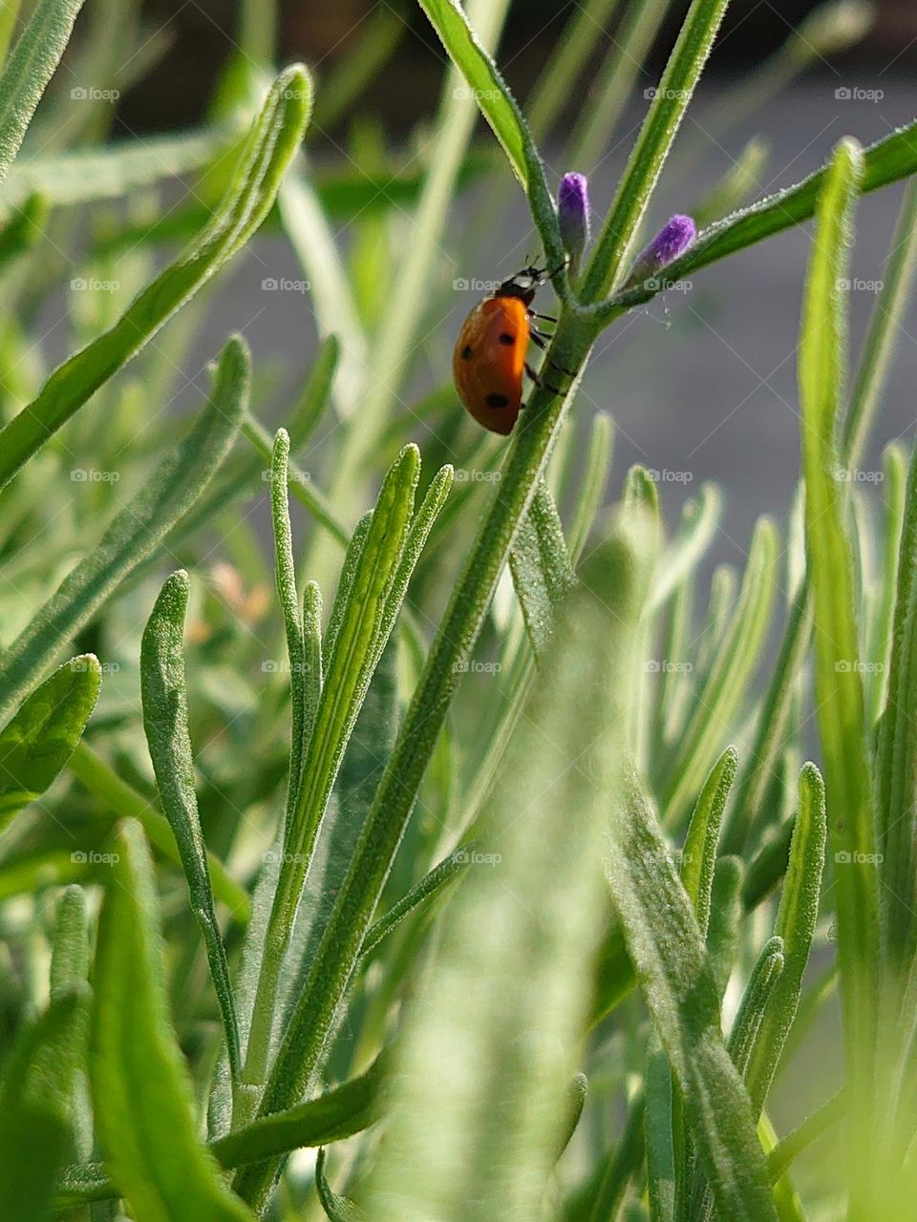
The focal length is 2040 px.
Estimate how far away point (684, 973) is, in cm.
8.5
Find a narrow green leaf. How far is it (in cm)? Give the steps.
Position in the image: (842, 631)
Edge pixels: (835, 154), (864, 1188)
Size in pixels = sqrt((864 - 835)^2 + (1188 - 154)^2) = 1034 px
True size: about 4.3 cm
Distance = focal length * true size / size in pixels = 2040 * 4.3 / 1034 = 8.5 cm
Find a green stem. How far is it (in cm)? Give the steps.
Position in the image: (414, 751)
Edge pixels: (248, 1198), (579, 318)
Size in pixels = sqrt((579 - 248)^2 + (1198 - 318)^2) = 940 px
True size: about 3.9 cm
Distance = focal length * true size / size in pixels = 2040 * 3.9 / 940 = 8.5 cm
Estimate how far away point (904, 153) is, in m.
0.090
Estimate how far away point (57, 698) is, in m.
0.096
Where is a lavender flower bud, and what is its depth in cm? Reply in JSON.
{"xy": [573, 214], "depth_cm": 10.3}
